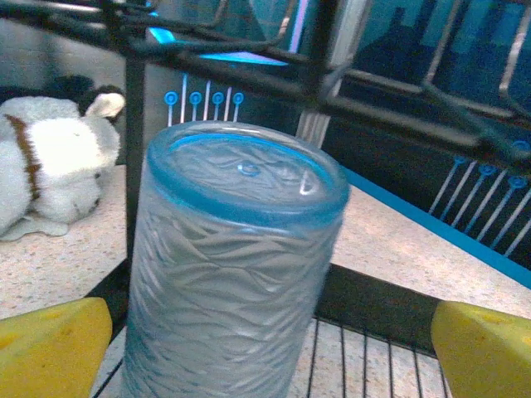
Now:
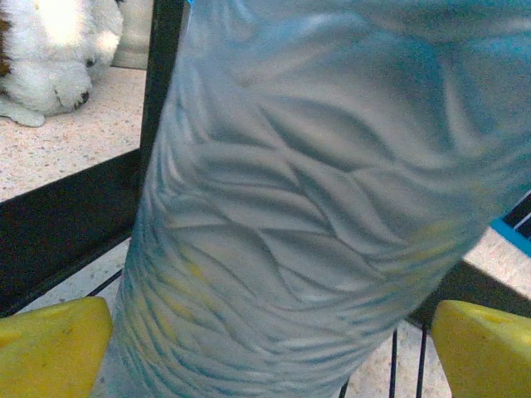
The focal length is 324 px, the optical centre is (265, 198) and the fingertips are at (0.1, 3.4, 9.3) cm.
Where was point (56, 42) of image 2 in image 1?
[73, 170]
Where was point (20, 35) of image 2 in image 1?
[47, 171]
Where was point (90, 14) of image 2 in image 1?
[96, 143]
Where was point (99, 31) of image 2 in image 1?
[103, 152]
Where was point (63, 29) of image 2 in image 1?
[78, 159]
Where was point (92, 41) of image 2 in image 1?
[99, 161]
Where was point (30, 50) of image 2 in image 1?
[55, 180]
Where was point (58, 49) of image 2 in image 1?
[75, 174]
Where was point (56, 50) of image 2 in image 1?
[74, 175]
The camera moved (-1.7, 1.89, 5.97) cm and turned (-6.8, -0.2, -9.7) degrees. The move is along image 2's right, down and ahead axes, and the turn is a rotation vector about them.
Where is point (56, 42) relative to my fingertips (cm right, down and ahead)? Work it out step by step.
Match in image 1: (73, 170)
Lens distortion: small
With the camera's turn undone = (73, 170) rotated by (6.8, 0.2, 9.7) degrees = (81, 98)
Parallax in y = 98 - 42 = 56 px
Pixels from centre = 98 - 198 = -100 px
Depth = (focal length · move down - pixels from centre · move ahead) / parallax = (324 · 1.89 - (-100) · 5.97) / 56 = (612.36 - (-597)) / 56 = 1209.36 / 56 = 21.6 cm
Right of the camera ≈ -14.2 cm
Down from the camera ≈ -10.5 cm
From the fingertips = (right, down, depth) - fingertips = (-14.2, -10.5, 21.6) - (0.1, 3.4, 9.3) = (-14.3, -13.9, 12.3) cm
Between the fingers? no
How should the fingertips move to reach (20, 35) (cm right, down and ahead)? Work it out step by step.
Match in image 1: (47, 171)
Lens distortion: small
With the camera's turn undone = (47, 171) rotated by (6.8, 0.2, 9.7) degrees = (55, 95)
Parallax in y = 95 - 35 = 60 px
Pixels from centre = 95 - 198 = -103 px
Depth = (focal length · move down - pixels from centre · move ahead) / parallax = (324 · 1.89 - (-103) · 5.97) / 60 = (612.36 - (-614.91)) / 60 = 1227.27 / 60 = 20.5 cm
Right of the camera ≈ -15.7 cm
Down from the camera ≈ -10.5 cm
From the fingertips = (right, down, depth) - fingertips = (-15.7, -10.5, 20.5) - (0.1, 3.4, 9.3) = (-15.8, -13.9, 11.2) cm
Between the fingers? no
